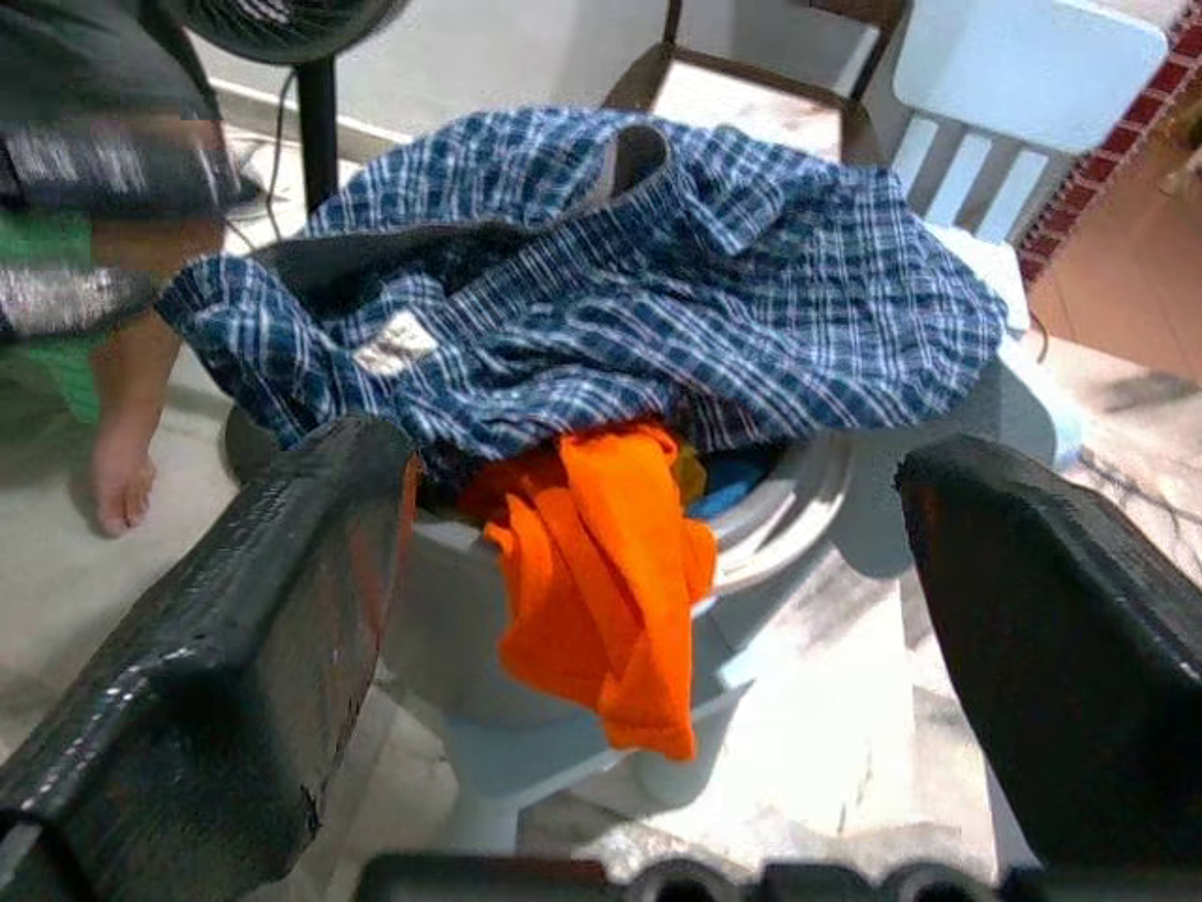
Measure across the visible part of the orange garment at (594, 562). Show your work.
Physical size ≈ 14.0 cm
Endpoints: (569, 435), (631, 748)
Apparent size = √((631 - 569)² + (748 - 435)²) = 319 px
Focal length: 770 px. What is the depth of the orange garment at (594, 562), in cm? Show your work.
Distance from the camera = focal length × physical size / apparent size = 770 × 14.0 / 319 = 33.8 cm
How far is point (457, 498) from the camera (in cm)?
36.3
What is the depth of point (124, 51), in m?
0.63
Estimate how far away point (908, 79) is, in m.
1.21
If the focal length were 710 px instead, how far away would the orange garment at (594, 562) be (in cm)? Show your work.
Distance from the camera = focal length × physical size / apparent size = 710 × 14.0 / 319 = 31.2 cm
